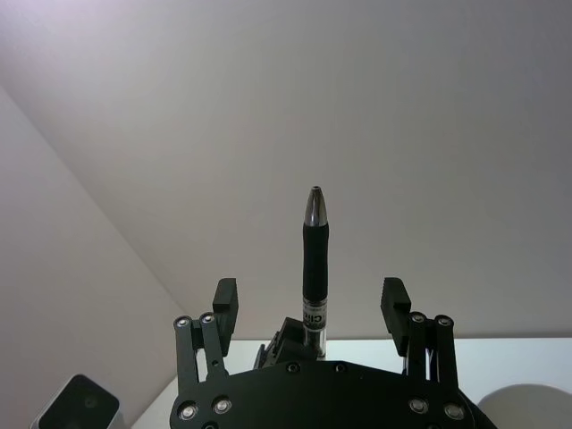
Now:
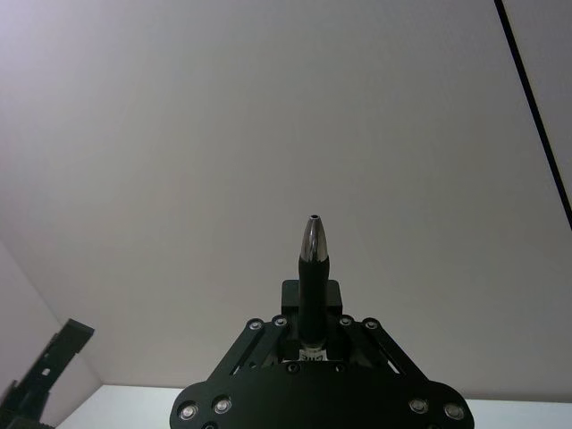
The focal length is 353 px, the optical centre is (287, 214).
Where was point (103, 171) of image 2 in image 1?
[199, 144]
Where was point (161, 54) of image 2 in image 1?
[252, 20]
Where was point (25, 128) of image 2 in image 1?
[124, 114]
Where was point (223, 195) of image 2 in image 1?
[322, 153]
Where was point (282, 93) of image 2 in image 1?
[384, 39]
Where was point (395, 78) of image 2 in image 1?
[520, 0]
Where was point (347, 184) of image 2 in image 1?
[458, 127]
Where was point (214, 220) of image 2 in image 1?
[313, 179]
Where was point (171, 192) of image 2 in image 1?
[267, 157]
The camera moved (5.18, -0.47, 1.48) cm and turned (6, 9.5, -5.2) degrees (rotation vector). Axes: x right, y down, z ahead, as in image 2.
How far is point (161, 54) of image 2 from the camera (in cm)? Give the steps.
Same point in image 1: (252, 20)
Lens distortion: small
Corrected for the turn = (252, 20) rotated by (-6, -9.5, 5.2) degrees = (211, 57)
Shift in x = 211 - 161 = 50 px
Pixels from centre = 211 - 287 = -76 px
Depth = (focal length × move right - pixels from centre × move ahead) / shift = (353 × 5.18 - (-76) × 1.48) / 50 = (1828.54 - (-112.48)) / 50 = 1941.02 / 50 = 38.8 cm
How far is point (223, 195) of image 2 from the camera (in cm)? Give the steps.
Same point in image 1: (322, 153)
Lens distortion: small
Corrected for the turn = (322, 153) rotated by (-6, -9.5, 5.2) degrees = (267, 191)
Shift in x = 267 - 223 = 44 px
Pixels from centre = 267 - 287 = -20 px
Depth = (focal length × move right - pixels from centre × move ahead) / shift = (353 × 5.18 - (-20) × 1.48) / 44 = (1828.54 - (-29.6)) / 44 = 1858.14 / 44 = 42.2 cm
